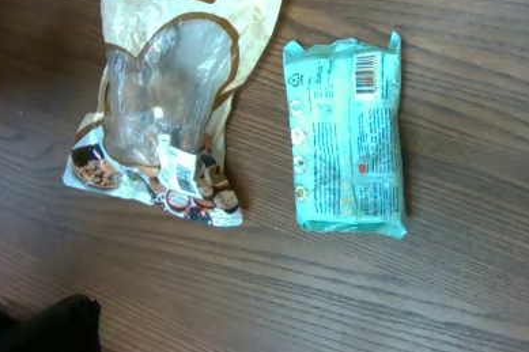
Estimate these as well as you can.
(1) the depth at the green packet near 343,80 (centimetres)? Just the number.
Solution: 27.2
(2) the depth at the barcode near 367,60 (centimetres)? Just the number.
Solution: 26.9
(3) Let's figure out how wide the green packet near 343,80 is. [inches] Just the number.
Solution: 2.8
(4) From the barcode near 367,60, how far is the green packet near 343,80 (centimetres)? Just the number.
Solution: 1.9
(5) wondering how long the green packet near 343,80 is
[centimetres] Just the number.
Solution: 12.5
